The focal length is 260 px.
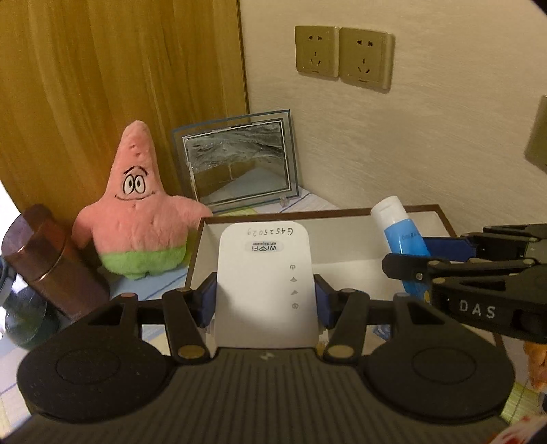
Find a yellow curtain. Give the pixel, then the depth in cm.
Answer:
[103, 85], 28.9 cm

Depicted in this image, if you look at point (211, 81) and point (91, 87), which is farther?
point (211, 81)

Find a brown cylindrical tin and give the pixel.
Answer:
(44, 256)

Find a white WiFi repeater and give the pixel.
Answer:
(265, 273)

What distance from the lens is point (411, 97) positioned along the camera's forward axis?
0.278 metres

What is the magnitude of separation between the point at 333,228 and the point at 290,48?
31.1 cm

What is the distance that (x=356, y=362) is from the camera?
0.057m

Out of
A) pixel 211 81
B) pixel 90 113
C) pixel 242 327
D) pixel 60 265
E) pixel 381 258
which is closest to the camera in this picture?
pixel 242 327

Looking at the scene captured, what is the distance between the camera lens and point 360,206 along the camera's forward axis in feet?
1.492

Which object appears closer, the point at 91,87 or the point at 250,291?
the point at 250,291

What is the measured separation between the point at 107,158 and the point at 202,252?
0.763 ft

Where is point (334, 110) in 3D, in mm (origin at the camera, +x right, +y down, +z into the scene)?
(111, -177, 386)

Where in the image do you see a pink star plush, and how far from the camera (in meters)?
[137,219], 0.322 meters

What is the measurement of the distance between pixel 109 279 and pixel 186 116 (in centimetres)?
33.0

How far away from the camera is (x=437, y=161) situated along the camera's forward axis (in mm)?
297

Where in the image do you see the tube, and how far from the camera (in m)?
[402,236], 0.175 m

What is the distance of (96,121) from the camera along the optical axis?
30.8cm

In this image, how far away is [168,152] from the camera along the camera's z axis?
1.412 feet

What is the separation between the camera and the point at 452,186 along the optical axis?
11.68 inches

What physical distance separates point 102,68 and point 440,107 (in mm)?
480

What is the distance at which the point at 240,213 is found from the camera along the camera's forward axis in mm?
482

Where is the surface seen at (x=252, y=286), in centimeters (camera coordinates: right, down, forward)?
(-0.8, 3.7, 13.4)
